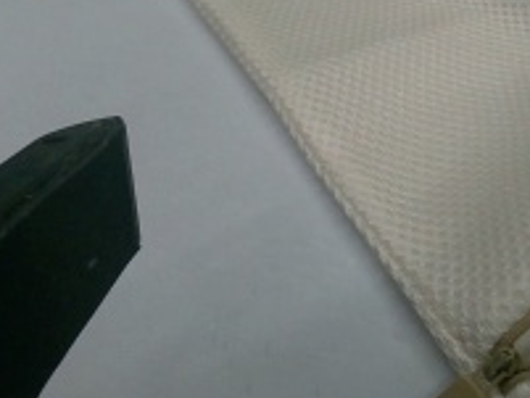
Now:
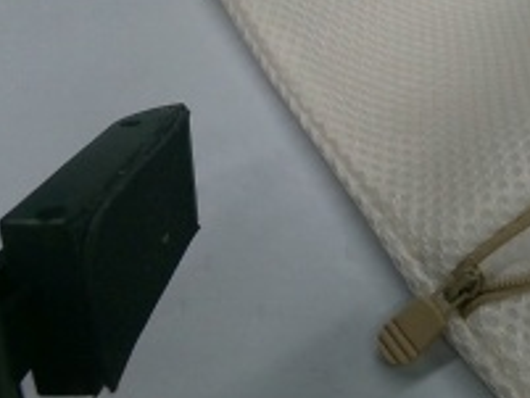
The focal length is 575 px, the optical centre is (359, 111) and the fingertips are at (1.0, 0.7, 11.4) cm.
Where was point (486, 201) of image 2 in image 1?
[517, 282]
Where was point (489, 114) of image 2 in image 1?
[517, 193]
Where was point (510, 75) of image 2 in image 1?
out of view
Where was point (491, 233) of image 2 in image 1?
[524, 312]
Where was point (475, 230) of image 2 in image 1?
[509, 310]
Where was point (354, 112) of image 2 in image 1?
[393, 198]
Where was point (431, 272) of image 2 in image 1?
[470, 352]
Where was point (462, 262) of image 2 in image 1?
[498, 341]
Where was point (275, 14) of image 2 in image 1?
[316, 109]
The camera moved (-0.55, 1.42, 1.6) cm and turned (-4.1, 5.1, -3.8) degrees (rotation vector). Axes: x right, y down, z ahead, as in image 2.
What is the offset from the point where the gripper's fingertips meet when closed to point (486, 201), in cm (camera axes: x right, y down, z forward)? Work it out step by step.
In image 1: (517, 282)
Lens distortion: small
Without the rotation = (517, 282) rotated by (4.1, -5.1, 3.8) degrees = (451, 243)
Disparity in y = 243 − 201 = 42 px
Pixels from centre = 243 − 111 = 132 px
Depth = (focal length × move down − pixels from centre × move ahead) / disparity = (575 × 1.42 − 132 × 1.6) / 42 = (816.5 − 211.2) / 42 = 605.3 / 42 = 14.4 cm
Right of the camera = (x − centre x) × depth / focal length = (486 − 359) × 14.4 / 575 = 3.2 cm
Down from the camera = (y − centre y) × depth / focal length = (201 − 111) × 14.4 / 575 = 2.3 cm
From the fingertips = (right, down, depth) − fingertips = (3.2, 2.3, 14.4) − (1.0, 0.7, 11.4) = (2.2, 1.6, 3.0) cm
Between the fingers? no
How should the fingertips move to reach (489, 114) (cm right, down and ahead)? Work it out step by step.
In image 1: (517, 193)
Lens distortion: small
Without the rotation = (517, 193) rotated by (4.1, -5.1, 3.8) degrees = (458, 158)
Disparity in y = 158 − 114 = 44 px
Pixels from centre = 158 − 111 = 47 px
Depth = (focal length × move down − pixels from centre × move ahead) / disparity = (575 × 1.42 − 47 × 1.6) / 44 = (816.5 − 75.2) / 44 = 741.3 / 44 = 16.8 cm
Right of the camera = (x − centre x) × depth / focal length = (489 − 359) × 16.8 / 575 = 3.8 cm
Down from the camera = (y − centre y) × depth / focal length = (114 − 111) × 16.8 / 575 = 0.1 cm
From the fingertips = (right, down, depth) − fingertips = (3.8, 0.1, 16.8) − (1.0, 0.7, 11.4) = (2.8, -0.6, 5.4) cm
Between the fingers? no
